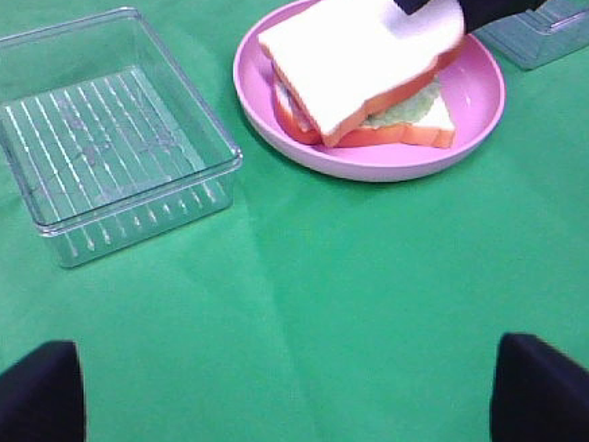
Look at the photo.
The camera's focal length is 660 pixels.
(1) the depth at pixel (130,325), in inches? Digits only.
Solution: 15.8
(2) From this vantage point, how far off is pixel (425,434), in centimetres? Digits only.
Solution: 37.1
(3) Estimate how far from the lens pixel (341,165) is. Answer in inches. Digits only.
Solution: 18.2
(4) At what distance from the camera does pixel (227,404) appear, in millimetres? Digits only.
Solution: 374
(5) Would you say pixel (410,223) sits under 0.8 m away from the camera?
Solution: Yes.
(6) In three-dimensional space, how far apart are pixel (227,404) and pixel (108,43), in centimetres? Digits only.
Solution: 30.8
